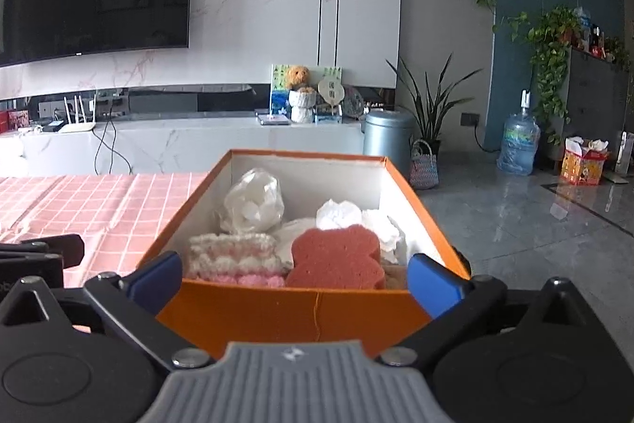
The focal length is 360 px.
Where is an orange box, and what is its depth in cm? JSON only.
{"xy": [208, 314], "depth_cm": 19.6}
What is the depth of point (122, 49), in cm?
157.2
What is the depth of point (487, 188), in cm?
182.7
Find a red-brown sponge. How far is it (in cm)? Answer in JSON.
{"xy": [342, 257], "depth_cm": 26.3}
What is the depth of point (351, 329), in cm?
19.5
